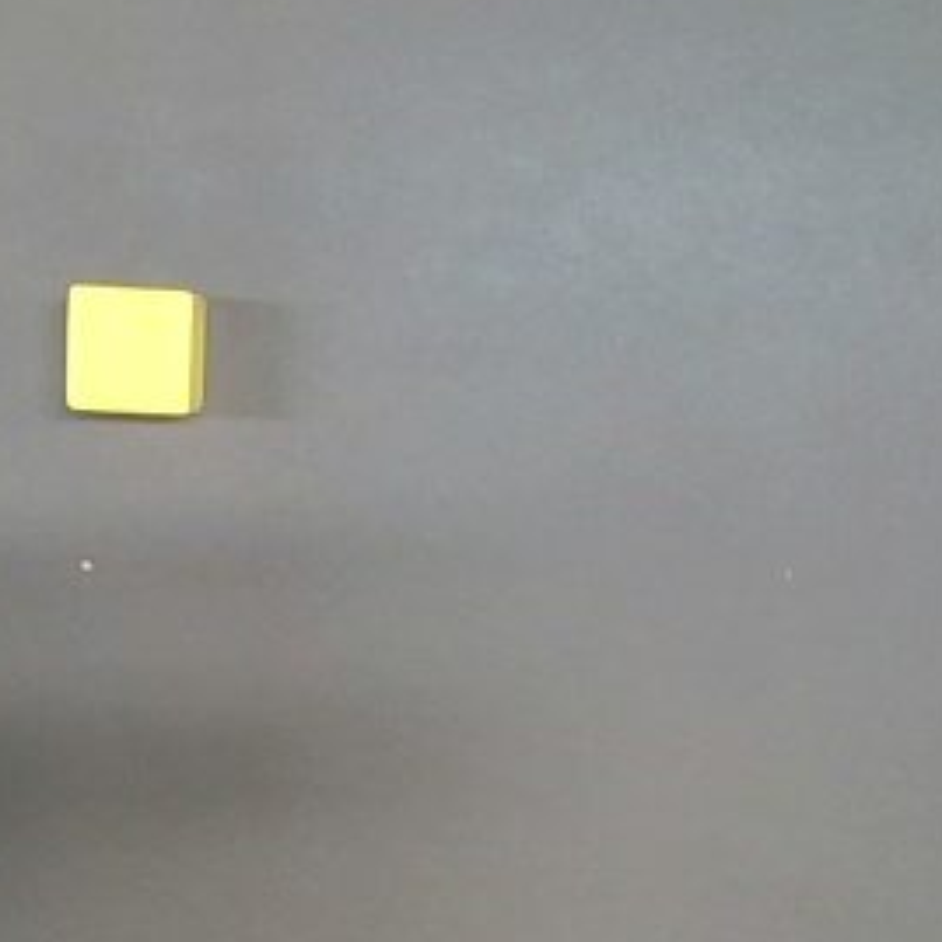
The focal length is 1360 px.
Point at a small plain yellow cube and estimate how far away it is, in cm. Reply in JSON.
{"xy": [134, 334], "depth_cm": 53.9}
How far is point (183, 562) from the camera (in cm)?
60.0
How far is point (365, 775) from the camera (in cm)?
61.3
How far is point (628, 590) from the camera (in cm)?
59.7
